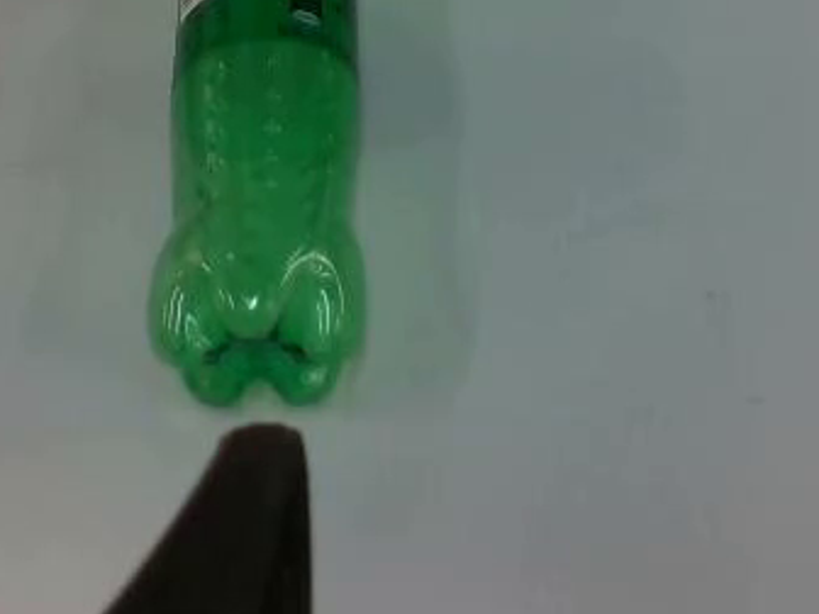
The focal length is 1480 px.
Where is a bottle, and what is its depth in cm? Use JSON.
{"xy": [259, 276], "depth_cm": 40.7}
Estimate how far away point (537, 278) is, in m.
0.467
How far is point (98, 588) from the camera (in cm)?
40.5
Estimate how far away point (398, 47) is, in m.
0.531
